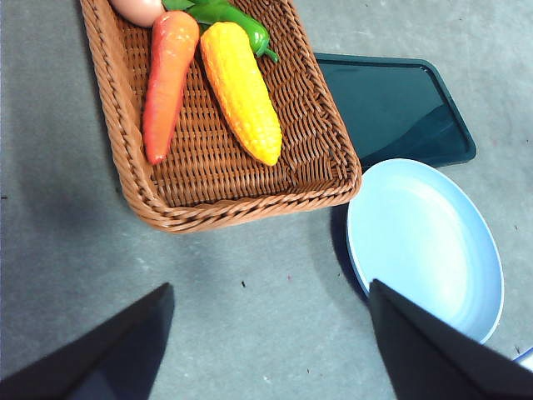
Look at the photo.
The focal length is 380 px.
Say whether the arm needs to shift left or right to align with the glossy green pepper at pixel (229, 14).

left

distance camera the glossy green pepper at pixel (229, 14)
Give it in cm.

36.8

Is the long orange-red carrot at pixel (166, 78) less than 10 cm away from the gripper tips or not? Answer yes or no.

No

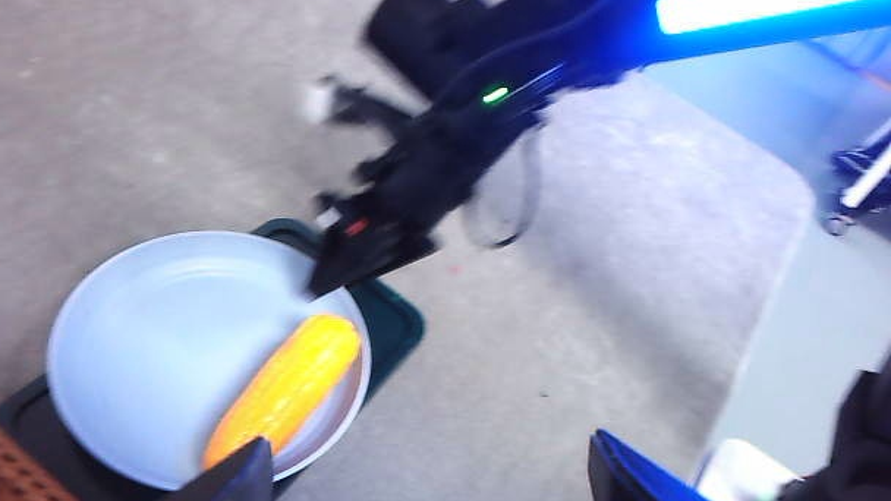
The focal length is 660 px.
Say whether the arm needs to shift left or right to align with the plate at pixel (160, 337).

left

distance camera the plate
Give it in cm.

47.7

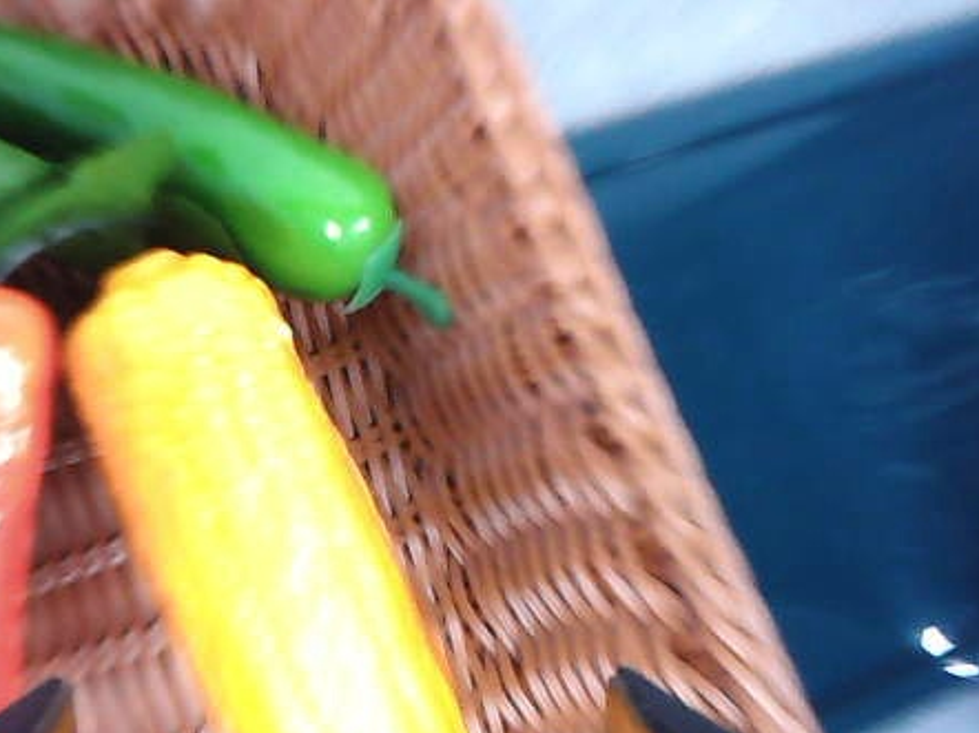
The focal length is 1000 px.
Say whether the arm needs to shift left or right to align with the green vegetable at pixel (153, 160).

left

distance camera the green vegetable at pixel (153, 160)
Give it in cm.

20.7

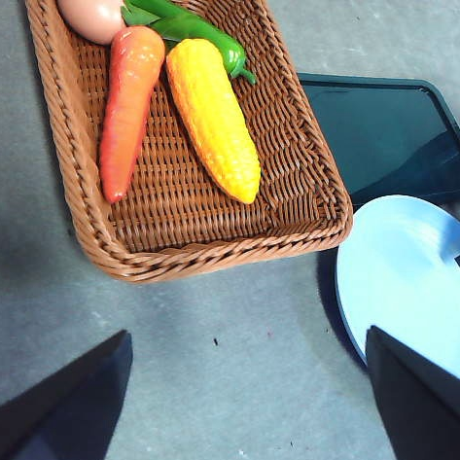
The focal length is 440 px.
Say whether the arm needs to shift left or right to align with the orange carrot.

left

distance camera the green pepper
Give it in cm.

37.0

